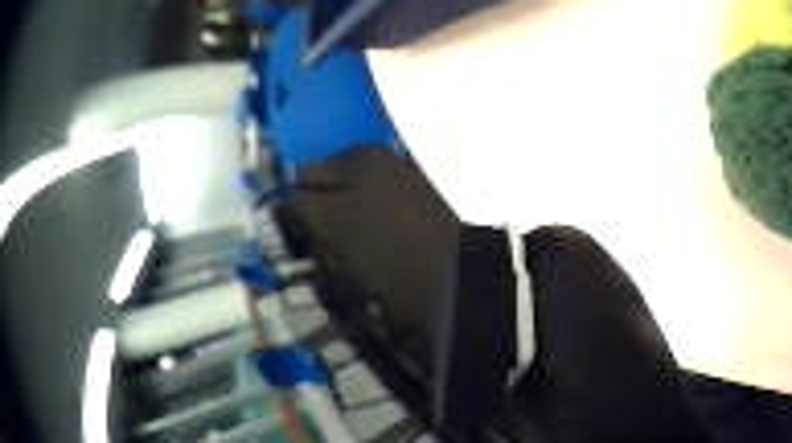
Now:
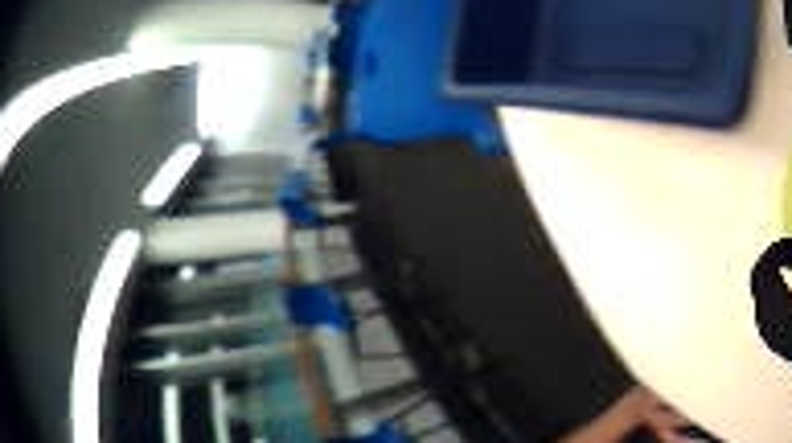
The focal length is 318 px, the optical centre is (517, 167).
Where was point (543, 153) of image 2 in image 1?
[410, 96]
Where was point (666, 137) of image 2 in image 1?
[498, 30]
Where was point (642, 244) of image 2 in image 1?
[503, 145]
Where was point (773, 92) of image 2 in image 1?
out of view
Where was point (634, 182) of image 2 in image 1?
[481, 86]
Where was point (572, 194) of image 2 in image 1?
[437, 126]
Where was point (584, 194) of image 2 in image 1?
[446, 120]
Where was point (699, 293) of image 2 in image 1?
[573, 175]
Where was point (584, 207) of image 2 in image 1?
[448, 132]
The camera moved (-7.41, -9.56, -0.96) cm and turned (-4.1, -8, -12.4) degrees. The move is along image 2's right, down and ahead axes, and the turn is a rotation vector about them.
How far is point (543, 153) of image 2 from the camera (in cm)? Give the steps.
Match in image 1: (410, 96)
Lens distortion: small
With the camera's turn undone = (410, 96) rotated by (4.1, 8, 12.4) degrees = (475, 58)
Disparity in y = 58 − 153 = -95 px
Pixels from centre = 58 − 167 = -109 px
Depth = (focal length × move down − pixels from centre × move ahead) / disparity = (318 × (-9.56) − (-109) × (-0.96)) / (-95) = (-3040.08 − 104.64) / (-95) = -3144.72 / (-95) = 33.1 cm
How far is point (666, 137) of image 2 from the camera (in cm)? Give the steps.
Match in image 1: (498, 30)
Lens distortion: too large to triangulate
Estimated depth ≈ 23.3 cm
